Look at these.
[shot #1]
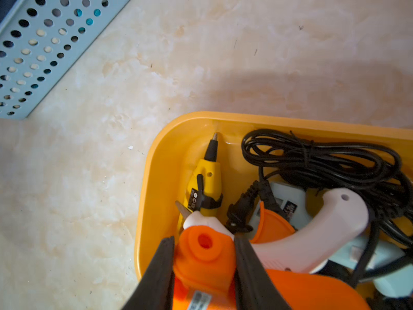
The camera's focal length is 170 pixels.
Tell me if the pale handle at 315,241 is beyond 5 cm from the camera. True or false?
true
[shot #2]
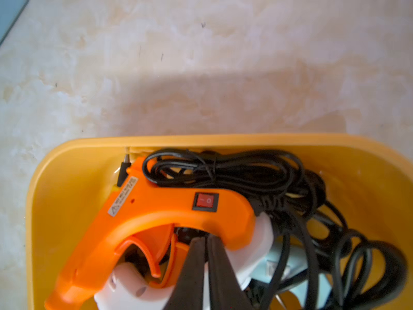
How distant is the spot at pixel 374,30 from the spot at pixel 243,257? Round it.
Best guess: 19 cm.
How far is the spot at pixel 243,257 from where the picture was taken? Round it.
Depth: 9 cm.
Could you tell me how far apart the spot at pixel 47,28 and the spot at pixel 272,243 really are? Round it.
30 cm or so.
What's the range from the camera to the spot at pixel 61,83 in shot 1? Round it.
I'd say 26 cm.
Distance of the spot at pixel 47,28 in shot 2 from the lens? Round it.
19 cm or so.
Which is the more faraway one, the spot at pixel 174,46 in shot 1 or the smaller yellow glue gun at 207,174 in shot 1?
My answer is the spot at pixel 174,46 in shot 1.
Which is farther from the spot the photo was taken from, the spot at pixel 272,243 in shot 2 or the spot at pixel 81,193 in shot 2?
Looks like the spot at pixel 81,193 in shot 2.
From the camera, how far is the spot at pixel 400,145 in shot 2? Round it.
Maybe 14 cm.
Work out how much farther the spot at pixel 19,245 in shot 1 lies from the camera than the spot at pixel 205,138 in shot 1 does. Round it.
Roughly 9 cm farther from the camera.
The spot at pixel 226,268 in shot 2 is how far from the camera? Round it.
I'd say 7 cm.
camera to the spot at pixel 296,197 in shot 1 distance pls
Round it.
It's 15 cm away.
